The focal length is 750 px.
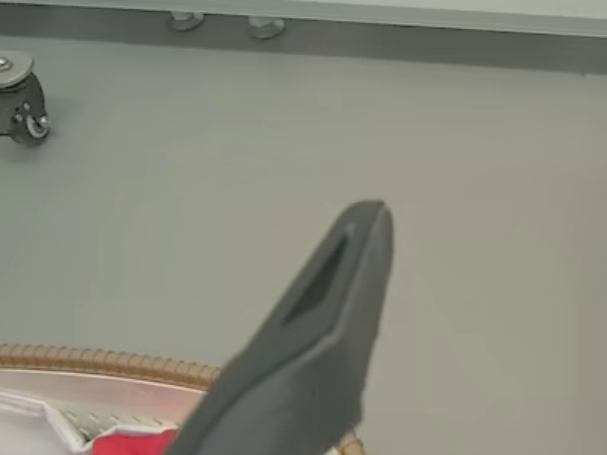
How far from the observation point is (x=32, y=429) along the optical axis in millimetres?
481

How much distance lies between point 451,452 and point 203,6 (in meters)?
0.536

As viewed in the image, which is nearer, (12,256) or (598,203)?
(598,203)

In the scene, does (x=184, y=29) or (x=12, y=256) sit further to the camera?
(x=184, y=29)

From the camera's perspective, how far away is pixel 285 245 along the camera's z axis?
680 mm

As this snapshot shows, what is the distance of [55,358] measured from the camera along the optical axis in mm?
444

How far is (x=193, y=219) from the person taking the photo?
2.390 ft

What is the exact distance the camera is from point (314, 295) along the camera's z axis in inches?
3.87

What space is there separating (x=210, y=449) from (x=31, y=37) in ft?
3.296

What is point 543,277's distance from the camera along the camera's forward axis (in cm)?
59.1

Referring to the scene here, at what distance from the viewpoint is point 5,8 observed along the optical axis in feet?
3.483

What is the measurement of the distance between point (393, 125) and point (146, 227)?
24.6cm

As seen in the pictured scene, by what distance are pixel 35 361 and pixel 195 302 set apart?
222 millimetres

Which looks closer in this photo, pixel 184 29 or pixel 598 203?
pixel 598 203

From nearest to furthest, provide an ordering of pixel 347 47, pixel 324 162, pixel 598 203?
1. pixel 598 203
2. pixel 324 162
3. pixel 347 47

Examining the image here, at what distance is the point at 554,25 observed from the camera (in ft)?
2.257

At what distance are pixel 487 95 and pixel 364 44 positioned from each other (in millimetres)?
168

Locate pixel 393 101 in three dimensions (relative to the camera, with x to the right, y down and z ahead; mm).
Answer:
(91, -132, 784)

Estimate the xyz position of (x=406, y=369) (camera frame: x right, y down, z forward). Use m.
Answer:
(0.076, 0.106, 0.569)

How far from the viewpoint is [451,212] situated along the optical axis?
2.171 feet

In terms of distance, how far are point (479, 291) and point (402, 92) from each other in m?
0.274

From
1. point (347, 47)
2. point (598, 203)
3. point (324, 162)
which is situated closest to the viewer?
point (598, 203)

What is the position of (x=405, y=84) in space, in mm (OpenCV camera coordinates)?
(105, -153, 797)
